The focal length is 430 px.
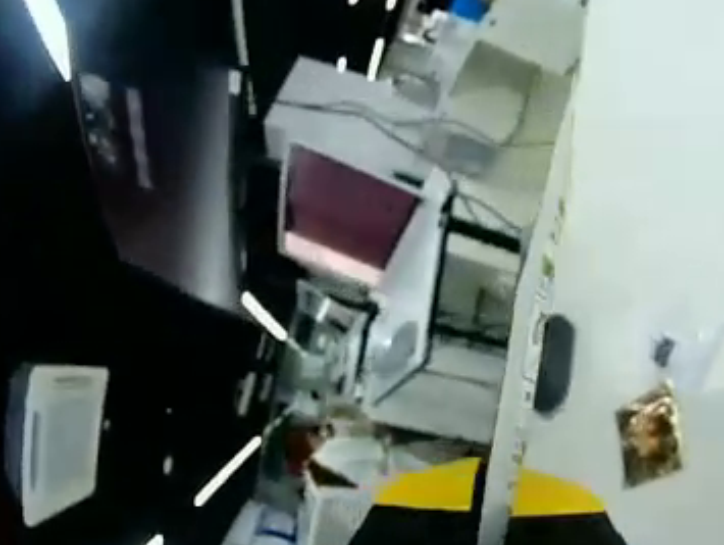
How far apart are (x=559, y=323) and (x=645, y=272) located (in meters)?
0.116

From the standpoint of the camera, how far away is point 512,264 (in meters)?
1.869

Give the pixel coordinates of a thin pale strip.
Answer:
(523,348)

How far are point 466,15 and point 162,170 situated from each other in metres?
2.631

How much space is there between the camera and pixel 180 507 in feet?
13.242

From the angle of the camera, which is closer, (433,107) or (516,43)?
(516,43)

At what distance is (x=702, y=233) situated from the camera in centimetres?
23.4

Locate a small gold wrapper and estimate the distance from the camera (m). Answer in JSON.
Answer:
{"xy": [649, 435], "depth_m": 0.232}

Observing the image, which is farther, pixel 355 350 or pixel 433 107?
pixel 433 107

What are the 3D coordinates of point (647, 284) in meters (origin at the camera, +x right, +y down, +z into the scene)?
(0.223, 0.011, 0.287)

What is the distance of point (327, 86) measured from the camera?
4314 millimetres

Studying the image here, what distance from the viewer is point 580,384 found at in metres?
0.347

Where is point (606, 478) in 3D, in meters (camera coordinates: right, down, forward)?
(0.176, 0.162, 0.264)

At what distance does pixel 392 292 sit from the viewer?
735 millimetres

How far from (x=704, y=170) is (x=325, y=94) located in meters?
4.473

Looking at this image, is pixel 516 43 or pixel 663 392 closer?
pixel 663 392

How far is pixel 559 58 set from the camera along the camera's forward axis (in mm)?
2368

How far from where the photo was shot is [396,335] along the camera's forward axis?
0.538m

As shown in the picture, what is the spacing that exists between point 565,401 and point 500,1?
8.593 feet
